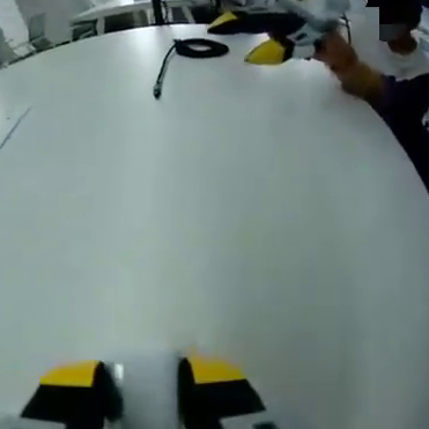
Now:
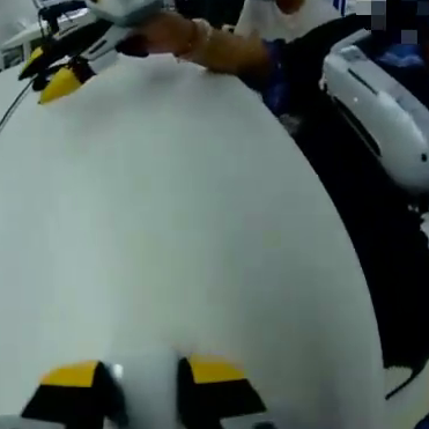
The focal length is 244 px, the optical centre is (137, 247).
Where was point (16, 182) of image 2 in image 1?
[230, 138]
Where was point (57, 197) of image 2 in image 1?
[291, 167]
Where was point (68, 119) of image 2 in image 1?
[255, 95]
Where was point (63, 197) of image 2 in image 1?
[297, 169]
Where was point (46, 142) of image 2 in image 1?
[245, 110]
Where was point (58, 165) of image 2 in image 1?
[275, 137]
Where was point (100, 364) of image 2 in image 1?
on the gripper
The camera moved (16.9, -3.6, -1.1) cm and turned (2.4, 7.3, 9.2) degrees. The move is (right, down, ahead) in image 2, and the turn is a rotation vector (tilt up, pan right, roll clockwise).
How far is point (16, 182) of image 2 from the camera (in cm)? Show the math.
Match in image 1: (230, 138)
Lens distortion: too large to triangulate
Depth ≈ 22.5 cm
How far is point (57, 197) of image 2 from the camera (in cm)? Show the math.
Match in image 1: (291, 167)
Lens distortion: too large to triangulate
Depth ≈ 20.3 cm
